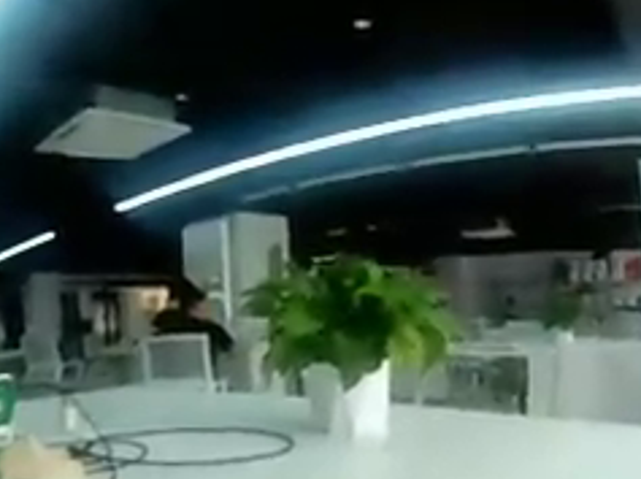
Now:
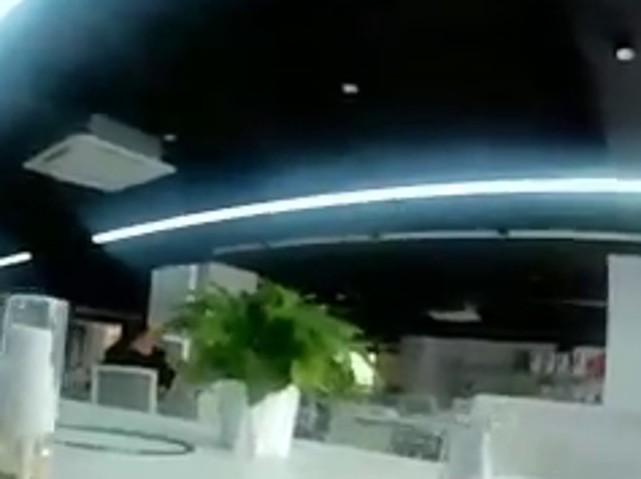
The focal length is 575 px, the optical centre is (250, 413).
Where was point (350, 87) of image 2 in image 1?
[363, 23]
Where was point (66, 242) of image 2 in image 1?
[89, 215]
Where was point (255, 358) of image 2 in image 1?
[345, 339]
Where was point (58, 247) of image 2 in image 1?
[81, 221]
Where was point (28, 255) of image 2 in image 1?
[52, 234]
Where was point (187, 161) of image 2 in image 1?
[203, 117]
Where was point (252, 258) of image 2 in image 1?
[281, 202]
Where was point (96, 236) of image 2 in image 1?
[119, 205]
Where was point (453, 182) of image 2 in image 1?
[477, 105]
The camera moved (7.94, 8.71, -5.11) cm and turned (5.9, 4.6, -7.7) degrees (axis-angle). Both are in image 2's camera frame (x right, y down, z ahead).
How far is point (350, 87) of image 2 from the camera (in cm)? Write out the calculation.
Match in image 1: (363, 23)
Lens distortion: too large to triangulate
Depth ≈ 273.7 cm
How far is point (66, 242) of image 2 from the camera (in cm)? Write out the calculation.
Match in image 1: (89, 215)
Lens distortion: too large to triangulate
Depth ≈ 514.3 cm
